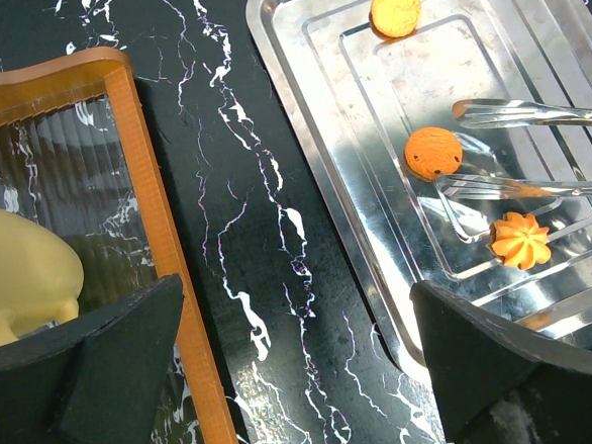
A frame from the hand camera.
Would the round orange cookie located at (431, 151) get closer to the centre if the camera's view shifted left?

No.

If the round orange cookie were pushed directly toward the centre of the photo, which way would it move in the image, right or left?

Left.

